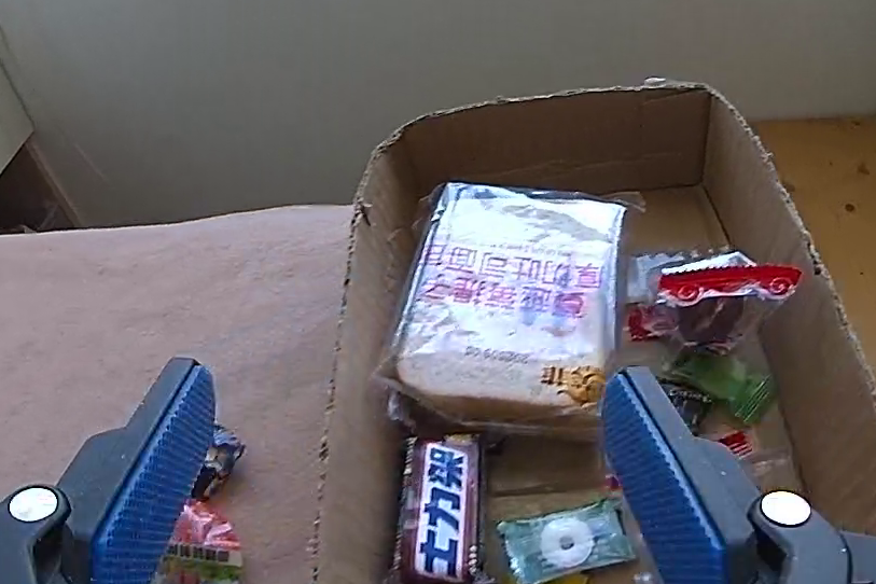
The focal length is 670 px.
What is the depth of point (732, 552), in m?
0.064
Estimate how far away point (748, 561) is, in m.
0.063
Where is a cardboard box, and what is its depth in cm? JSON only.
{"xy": [677, 146], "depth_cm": 31.7}
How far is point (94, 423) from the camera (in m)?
0.303
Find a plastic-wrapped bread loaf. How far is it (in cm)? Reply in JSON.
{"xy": [503, 335], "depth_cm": 24.0}
